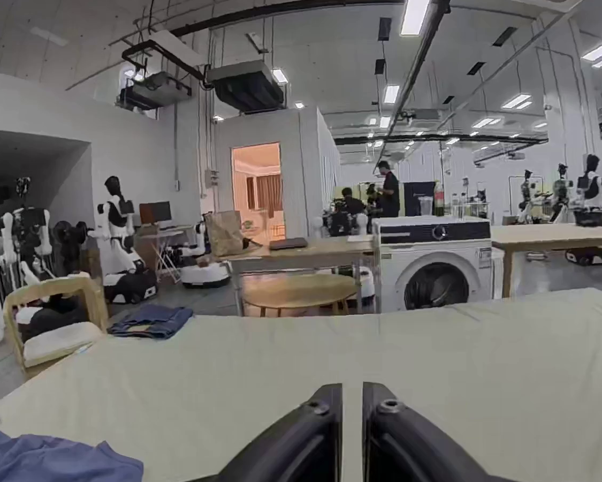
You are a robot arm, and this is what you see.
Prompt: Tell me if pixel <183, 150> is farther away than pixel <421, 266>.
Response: yes

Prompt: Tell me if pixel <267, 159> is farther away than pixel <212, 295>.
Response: yes

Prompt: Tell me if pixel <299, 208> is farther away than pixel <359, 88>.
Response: no

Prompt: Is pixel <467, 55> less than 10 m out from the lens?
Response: yes

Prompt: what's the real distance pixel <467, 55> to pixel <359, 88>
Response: I get 3.31 m.

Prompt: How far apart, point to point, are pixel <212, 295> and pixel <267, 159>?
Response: Somewhere around 4.33 m.

